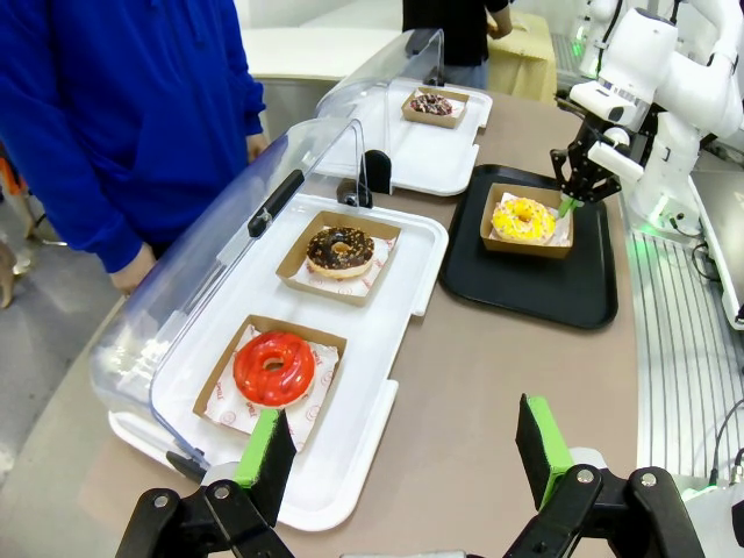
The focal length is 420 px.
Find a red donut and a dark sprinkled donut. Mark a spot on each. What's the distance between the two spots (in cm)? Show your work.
Red donut: pixel (274, 366), depth: about 45.8 cm
Dark sprinkled donut: pixel (337, 247), depth: about 58.5 cm
Difference across the image: about 15.7 cm
Depth difference = 58.5 - 45.8 = 12.7 cm
Total distance = sqrt(difference across the image^2 + depth difference^2) = sqrt(15.7^2 + 12.7^2) = 20.2 cm
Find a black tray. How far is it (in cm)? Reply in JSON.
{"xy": [572, 291], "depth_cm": 56.3}
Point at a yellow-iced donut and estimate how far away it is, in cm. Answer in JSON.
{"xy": [523, 220], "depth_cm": 59.2}
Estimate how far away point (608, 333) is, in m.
0.510
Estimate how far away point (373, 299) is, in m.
0.553
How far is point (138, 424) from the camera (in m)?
0.396
